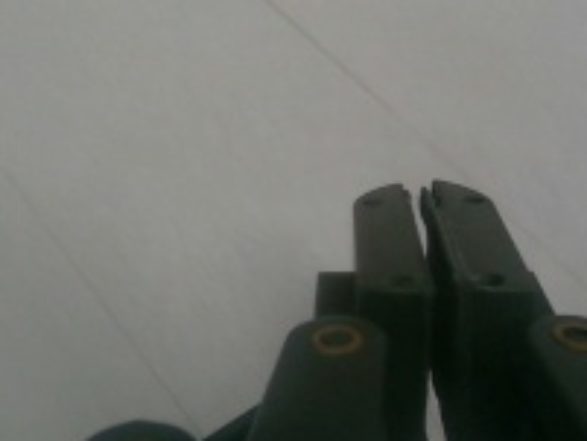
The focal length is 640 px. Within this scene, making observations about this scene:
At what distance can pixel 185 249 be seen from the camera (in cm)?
17.5

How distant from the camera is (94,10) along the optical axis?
0.21 m

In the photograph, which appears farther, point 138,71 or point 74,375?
point 138,71

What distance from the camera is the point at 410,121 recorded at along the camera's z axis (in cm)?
17.5

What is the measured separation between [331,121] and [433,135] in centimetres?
2.9

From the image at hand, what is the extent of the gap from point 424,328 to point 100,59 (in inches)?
6.27

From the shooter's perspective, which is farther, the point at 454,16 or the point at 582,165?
the point at 454,16

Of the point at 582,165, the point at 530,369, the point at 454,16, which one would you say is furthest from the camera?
the point at 454,16

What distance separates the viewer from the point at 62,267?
18.0 cm

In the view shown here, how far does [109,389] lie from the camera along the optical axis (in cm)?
16.6

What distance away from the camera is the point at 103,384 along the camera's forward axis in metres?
0.17

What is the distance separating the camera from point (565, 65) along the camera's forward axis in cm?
17.2

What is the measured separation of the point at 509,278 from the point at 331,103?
0.11m

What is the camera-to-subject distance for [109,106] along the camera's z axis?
0.642ft

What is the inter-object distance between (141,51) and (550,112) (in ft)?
0.41

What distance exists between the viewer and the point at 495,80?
0.573 feet

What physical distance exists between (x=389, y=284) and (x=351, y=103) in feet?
0.36

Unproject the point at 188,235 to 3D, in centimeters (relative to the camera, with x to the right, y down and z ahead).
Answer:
(-2.8, 0.4, 17.6)

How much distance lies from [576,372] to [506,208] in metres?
0.10

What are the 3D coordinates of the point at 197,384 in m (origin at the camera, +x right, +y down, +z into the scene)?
(-0.023, 0.040, 0.162)

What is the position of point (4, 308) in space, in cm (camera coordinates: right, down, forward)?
(-7.7, 2.3, 17.9)

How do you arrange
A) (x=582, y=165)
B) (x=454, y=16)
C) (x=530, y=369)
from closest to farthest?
(x=530, y=369) < (x=582, y=165) < (x=454, y=16)

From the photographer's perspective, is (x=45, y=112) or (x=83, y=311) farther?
(x=45, y=112)
